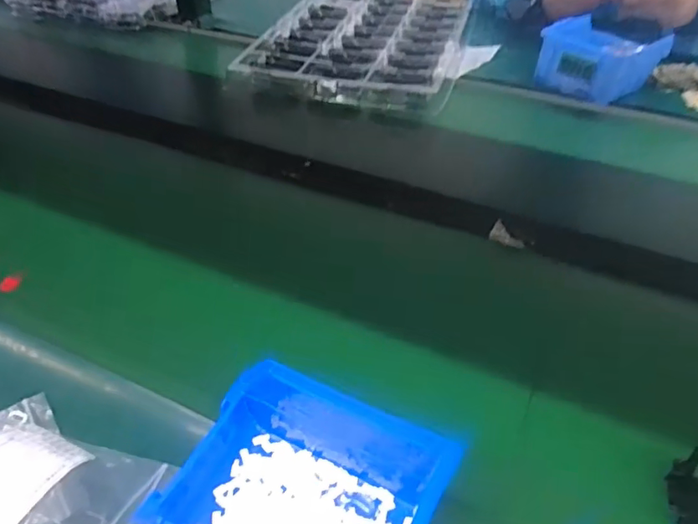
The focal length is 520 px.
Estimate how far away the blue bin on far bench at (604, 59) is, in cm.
70.8
